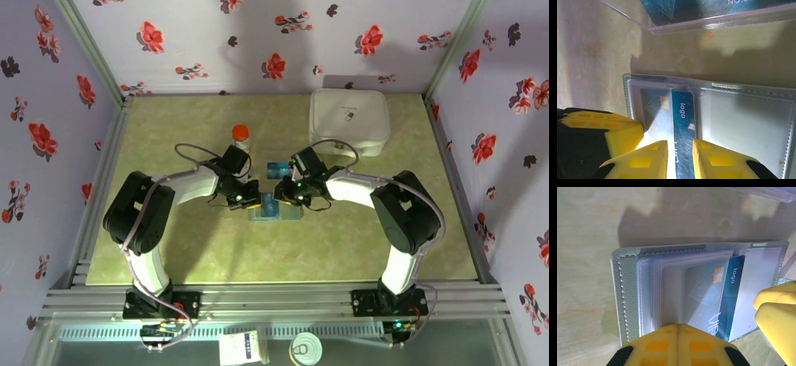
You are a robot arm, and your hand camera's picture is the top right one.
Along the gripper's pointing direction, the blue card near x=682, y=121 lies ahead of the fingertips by 2 cm.
